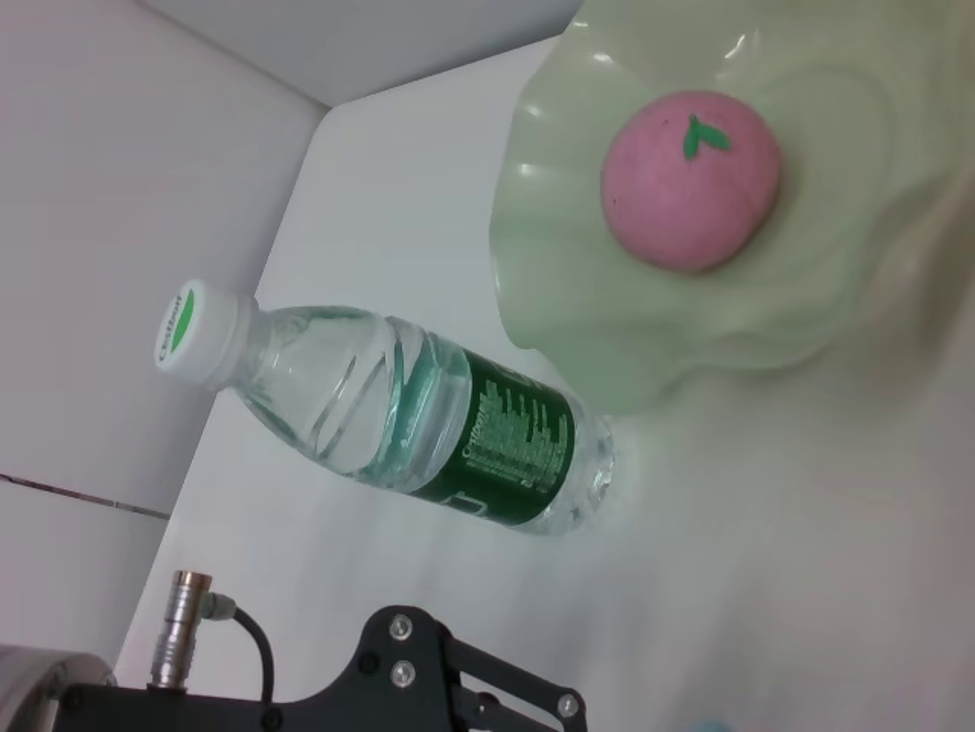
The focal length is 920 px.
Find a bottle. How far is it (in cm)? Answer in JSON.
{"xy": [404, 412], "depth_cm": 31.3}
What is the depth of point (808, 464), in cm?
31.0
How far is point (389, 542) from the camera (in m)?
0.478
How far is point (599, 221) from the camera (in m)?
0.398
